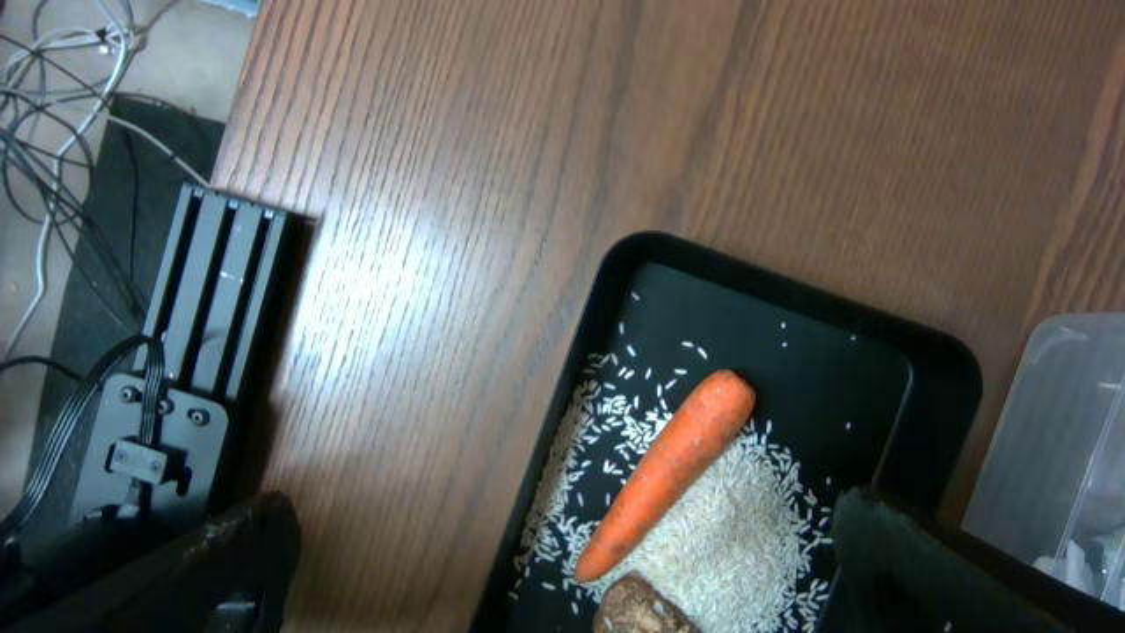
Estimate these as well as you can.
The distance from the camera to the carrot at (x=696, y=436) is 11.0 inches.
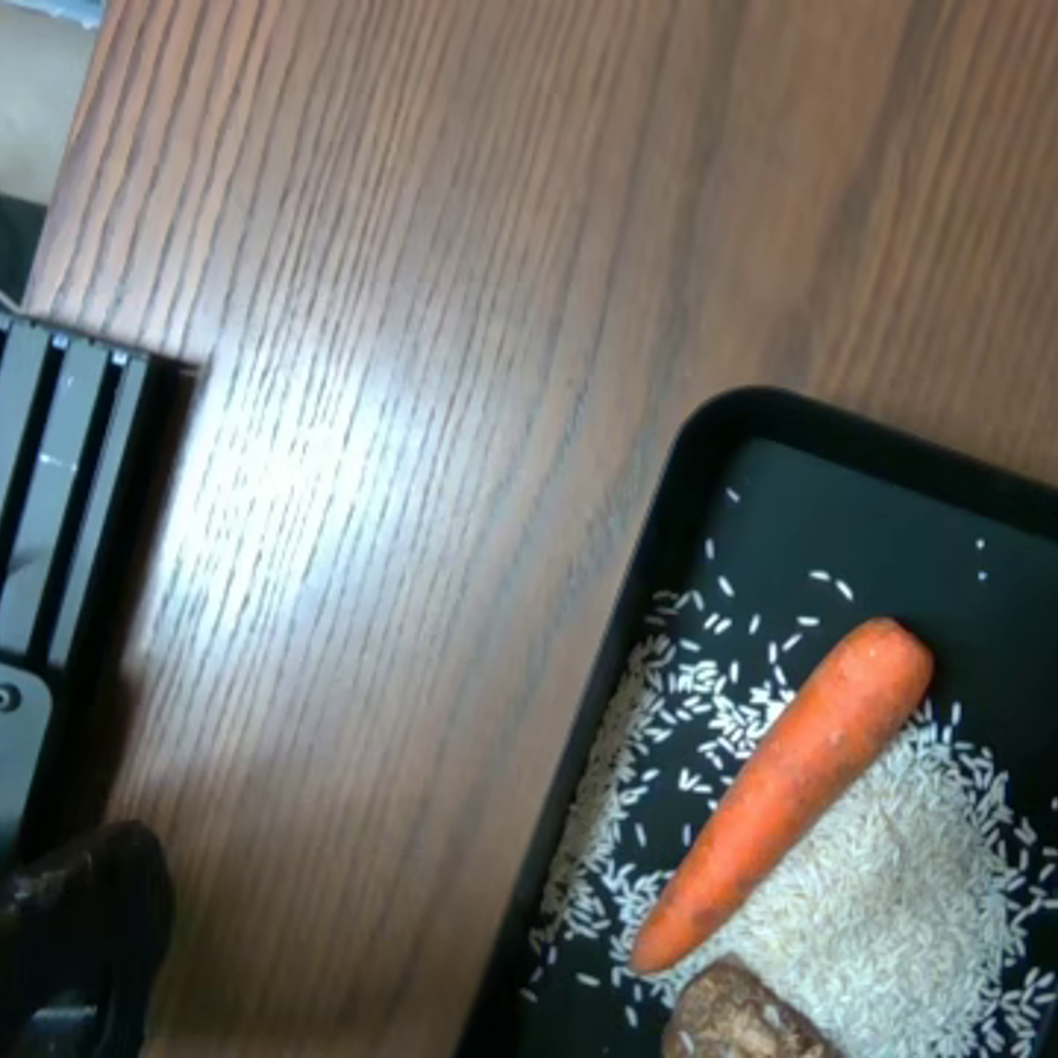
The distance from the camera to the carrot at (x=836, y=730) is 11.0 inches.
